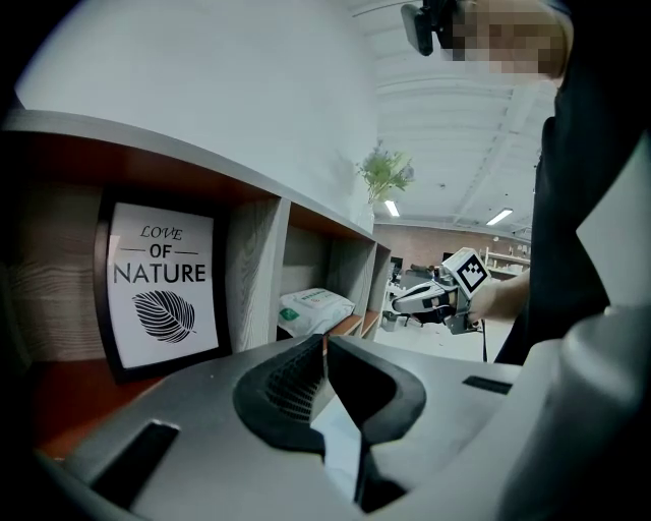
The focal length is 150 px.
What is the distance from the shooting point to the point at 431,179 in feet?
7.876

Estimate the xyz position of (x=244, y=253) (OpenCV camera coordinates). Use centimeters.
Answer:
(-8.5, -0.8, 15.4)

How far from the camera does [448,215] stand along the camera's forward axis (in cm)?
360.8

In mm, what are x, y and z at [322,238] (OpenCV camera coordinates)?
(-4, -62, 413)

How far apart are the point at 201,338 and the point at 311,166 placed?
1.263ft

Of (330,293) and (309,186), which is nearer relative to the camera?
(309,186)

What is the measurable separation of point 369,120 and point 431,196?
11.278 feet

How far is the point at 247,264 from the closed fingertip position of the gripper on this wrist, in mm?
109

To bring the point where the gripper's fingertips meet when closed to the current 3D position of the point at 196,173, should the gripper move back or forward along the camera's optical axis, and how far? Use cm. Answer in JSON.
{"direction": "back", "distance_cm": 3.3}

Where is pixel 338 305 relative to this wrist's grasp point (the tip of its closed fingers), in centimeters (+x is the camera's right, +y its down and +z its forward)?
(2.2, 4.1, 20.9)

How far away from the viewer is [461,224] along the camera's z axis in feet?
12.294

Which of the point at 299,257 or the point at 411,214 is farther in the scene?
the point at 411,214

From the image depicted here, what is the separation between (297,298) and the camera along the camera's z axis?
1.025 feet

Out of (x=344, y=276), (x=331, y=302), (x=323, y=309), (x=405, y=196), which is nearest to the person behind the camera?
(x=323, y=309)

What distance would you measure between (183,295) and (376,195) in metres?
0.553

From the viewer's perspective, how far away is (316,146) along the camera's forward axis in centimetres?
32.6

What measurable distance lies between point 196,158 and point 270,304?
0.123 meters

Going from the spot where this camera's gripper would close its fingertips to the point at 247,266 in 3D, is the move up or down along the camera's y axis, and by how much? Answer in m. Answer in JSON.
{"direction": "up", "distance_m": 0.049}

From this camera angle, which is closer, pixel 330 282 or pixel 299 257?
pixel 299 257

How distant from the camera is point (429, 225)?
4.233 m

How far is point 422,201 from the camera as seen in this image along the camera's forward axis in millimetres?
3400

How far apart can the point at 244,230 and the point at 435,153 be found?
283.4cm

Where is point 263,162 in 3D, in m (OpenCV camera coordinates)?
(-0.103, -0.169, 0.226)

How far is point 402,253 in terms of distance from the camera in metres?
4.667

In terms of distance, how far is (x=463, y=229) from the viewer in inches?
146.05

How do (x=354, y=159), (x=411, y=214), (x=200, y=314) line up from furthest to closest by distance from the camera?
(x=411, y=214)
(x=354, y=159)
(x=200, y=314)

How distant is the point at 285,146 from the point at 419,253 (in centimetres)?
518.0
